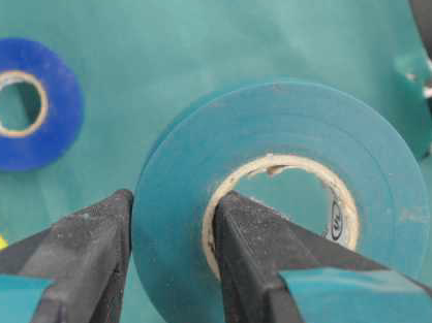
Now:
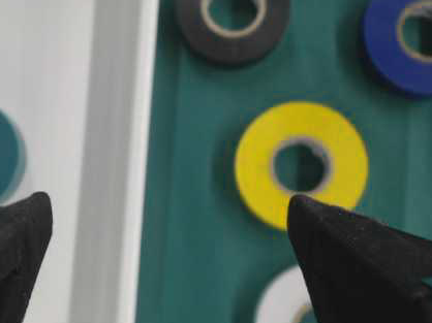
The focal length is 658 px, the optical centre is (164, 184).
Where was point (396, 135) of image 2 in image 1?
[35, 209]
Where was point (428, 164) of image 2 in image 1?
hidden
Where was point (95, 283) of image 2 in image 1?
out of view
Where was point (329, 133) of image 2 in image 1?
out of view
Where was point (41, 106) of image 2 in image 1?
out of view
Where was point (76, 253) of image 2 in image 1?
out of view
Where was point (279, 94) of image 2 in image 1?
out of view
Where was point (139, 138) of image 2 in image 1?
out of view
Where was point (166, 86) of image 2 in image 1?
out of view
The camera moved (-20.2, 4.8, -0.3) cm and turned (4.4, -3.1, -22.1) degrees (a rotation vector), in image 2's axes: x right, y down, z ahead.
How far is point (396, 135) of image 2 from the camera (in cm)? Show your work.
In image 1: (35, 209)
Lens distortion: small
With the camera's turn undone = (35, 209) rotated by (-4.4, 3.1, 22.1) degrees = (61, 215)
Parallax in x = 61 − 396 = -335 px
Pixels from centre = 61 − 164 = -103 px
Depth = (focal length × move right − pixels from centre × move ahead) ÷ parallax = (658 × (-20.2) − (-103) × (-0.3)) ÷ (-335) = (-13291.6 − 30.9) ÷ (-335) = -13322.5 ÷ (-335) = 39.8 cm
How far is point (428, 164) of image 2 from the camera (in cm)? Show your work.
In image 1: hidden, so can't triangulate
Depth by eye ≈ 39.5 cm
